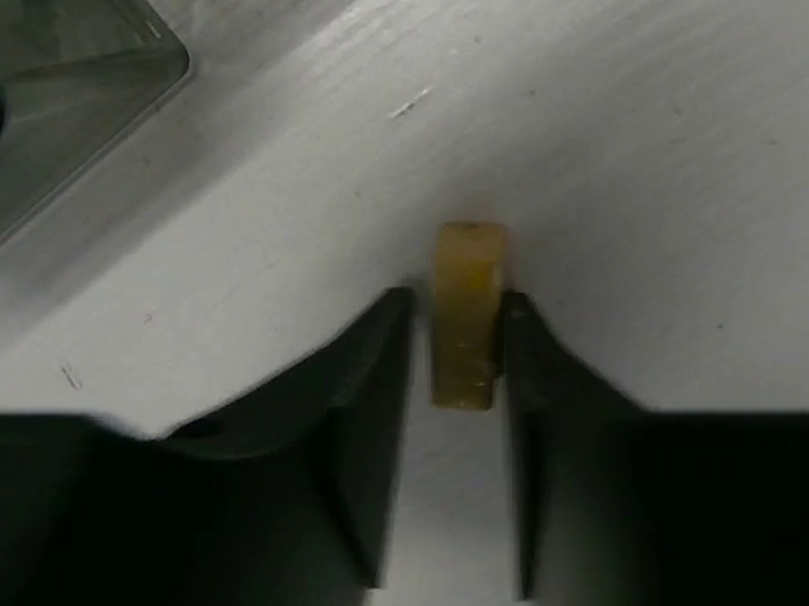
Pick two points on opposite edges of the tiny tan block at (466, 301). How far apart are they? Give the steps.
Physical span ≈ 4.0 cm
Opposite edges: (460, 409), (471, 223)
Span in pixels = √((471 − 460)² + (409 − 223)²) = 186 px
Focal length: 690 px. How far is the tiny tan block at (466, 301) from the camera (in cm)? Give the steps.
Distance from the camera = focal length × physical span ÷ span in pixels = 690 × 4.0 ÷ 186 = 14.8 cm
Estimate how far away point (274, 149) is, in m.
0.142
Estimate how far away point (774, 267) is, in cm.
14.8
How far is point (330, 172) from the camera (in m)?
0.144
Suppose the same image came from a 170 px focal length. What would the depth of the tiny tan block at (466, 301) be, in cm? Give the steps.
Distance from the camera = focal length × physical span ÷ span in pixels = 170 × 4.0 ÷ 186 = 3.7 cm
